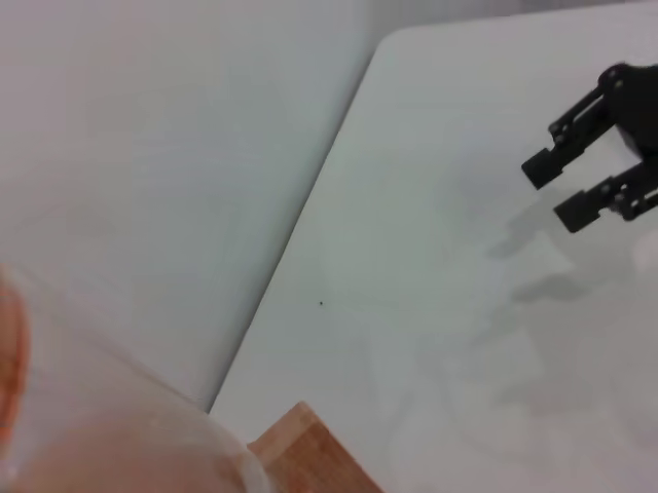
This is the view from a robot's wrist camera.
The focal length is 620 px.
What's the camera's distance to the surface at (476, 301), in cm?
Its depth is about 43.2 cm.

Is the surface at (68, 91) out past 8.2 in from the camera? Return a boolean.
true

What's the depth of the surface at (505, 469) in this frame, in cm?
The surface at (505, 469) sits about 36.1 cm away.

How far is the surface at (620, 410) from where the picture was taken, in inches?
About 14.1 in.

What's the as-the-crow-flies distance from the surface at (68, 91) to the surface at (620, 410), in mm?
Around 360 mm.

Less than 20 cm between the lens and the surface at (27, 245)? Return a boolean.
false

